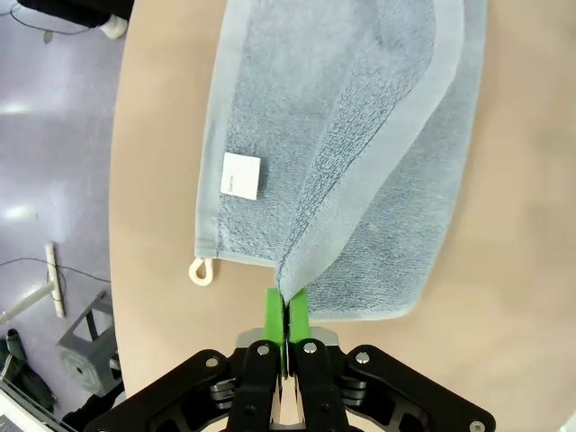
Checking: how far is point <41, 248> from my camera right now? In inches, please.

Its depth is about 60.4in.

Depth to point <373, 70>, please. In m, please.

Estimated at 0.193m.

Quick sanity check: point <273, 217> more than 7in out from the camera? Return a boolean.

True

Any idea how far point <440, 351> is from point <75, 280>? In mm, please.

~1857mm

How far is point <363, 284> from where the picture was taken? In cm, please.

Approximately 24.4cm.

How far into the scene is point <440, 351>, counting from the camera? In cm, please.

25.6cm from the camera.

